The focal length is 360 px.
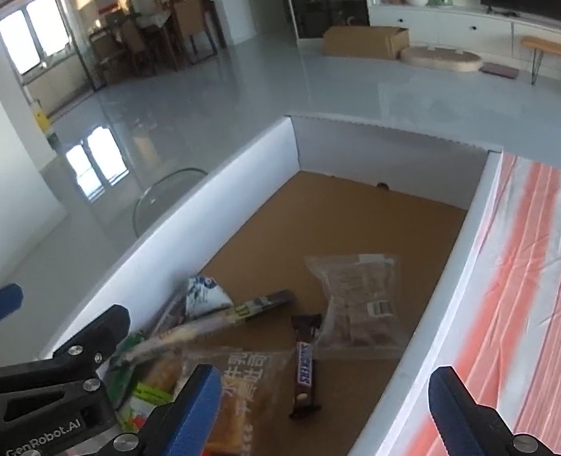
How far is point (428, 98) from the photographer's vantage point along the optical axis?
75.82 inches

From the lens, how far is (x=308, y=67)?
2744 millimetres

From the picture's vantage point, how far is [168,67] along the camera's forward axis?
12.874 ft

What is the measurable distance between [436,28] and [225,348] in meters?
2.87

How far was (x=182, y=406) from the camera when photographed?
91 mm

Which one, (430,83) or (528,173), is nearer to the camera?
(528,173)

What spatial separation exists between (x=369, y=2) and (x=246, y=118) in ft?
5.20

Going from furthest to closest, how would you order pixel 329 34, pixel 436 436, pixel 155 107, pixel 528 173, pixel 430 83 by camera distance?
pixel 155 107 > pixel 329 34 > pixel 430 83 > pixel 528 173 > pixel 436 436

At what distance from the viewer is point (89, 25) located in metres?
3.65

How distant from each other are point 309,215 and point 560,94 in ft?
7.64

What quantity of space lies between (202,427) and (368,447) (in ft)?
0.44

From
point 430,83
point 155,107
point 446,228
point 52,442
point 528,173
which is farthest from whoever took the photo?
point 155,107

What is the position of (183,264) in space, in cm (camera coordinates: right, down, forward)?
(-12.6, 4.4, 44.8)

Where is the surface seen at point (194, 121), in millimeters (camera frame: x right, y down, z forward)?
(-619, -767, 2446)

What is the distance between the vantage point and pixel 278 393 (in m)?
0.32

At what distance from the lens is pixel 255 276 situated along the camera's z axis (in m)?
0.44

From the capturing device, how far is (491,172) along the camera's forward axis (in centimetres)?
34.9

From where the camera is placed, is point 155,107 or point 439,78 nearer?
point 439,78

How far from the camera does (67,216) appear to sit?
205.1 centimetres

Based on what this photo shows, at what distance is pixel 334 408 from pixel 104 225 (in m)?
1.85

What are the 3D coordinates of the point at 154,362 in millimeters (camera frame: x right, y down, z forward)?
(-138, 138, 348)

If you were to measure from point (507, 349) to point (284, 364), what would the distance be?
0.23 m

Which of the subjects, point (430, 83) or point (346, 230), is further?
point (430, 83)
